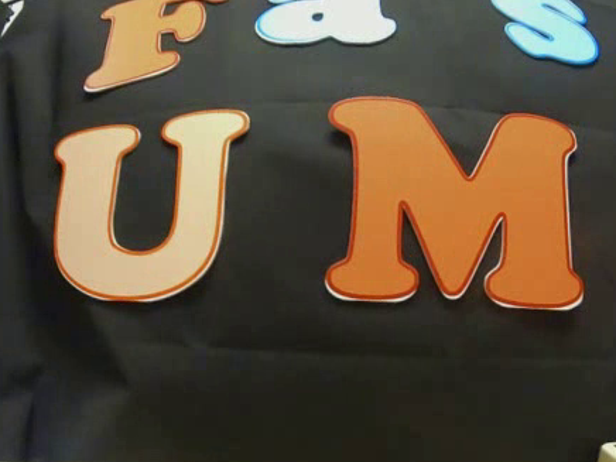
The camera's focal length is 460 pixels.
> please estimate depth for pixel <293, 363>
60.9 cm.
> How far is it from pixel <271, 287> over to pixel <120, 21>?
74.7 cm.
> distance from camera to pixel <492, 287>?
58.9 cm.
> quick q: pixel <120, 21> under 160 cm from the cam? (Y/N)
Y.
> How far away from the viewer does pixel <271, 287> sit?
62.9 cm.
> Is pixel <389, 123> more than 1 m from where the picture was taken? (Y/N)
N.
